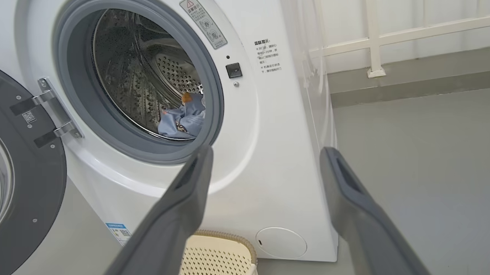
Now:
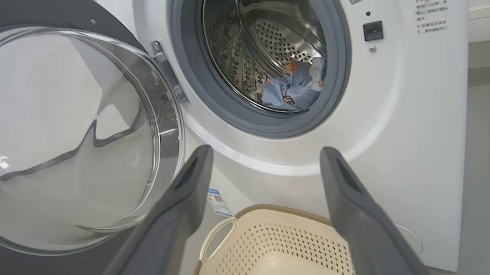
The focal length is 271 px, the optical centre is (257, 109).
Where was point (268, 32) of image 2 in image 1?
[169, 65]
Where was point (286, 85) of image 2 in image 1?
[180, 115]
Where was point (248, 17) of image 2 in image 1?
[148, 51]
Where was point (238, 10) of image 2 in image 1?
[137, 45]
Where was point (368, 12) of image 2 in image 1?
[227, 56]
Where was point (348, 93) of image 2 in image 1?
[225, 121]
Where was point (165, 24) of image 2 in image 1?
[51, 63]
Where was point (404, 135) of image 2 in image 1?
[269, 152]
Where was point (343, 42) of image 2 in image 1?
[214, 79]
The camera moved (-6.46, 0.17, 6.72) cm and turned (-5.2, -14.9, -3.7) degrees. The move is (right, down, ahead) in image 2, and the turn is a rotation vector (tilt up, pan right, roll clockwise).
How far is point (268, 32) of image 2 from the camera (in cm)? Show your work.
Match in image 1: (169, 65)
Lens distortion: small
Without the rotation = (169, 65) rotated by (5.2, 14.9, 3.7) degrees = (245, 39)
Disparity in x = 245 - 268 = -23 px
Pixels from centre = 245 - 257 = -12 px
Depth = (focal length × move right - pixels from centre × move ahead) / disparity = (271 × (-6.46) - (-12) × 6.72) / (-23) = (-1750.66 - (-80.64)) / (-23) = -1670.02 / (-23) = 72.6 cm
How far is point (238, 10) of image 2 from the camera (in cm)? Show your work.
Match in image 1: (137, 45)
Lens distortion: small
Without the rotation = (137, 45) rotated by (5.2, 14.9, 3.7) degrees = (217, 19)
Disparity in x = 217 - 238 = -21 px
Pixels from centre = 217 - 257 = -40 px
Depth = (focal length × move right - pixels from centre × move ahead) / disparity = (271 × (-6.46) - (-40) × 6.72) / (-21) = (-1750.66 - (-268.8)) / (-21) = -1481.86 / (-21) = 70.6 cm
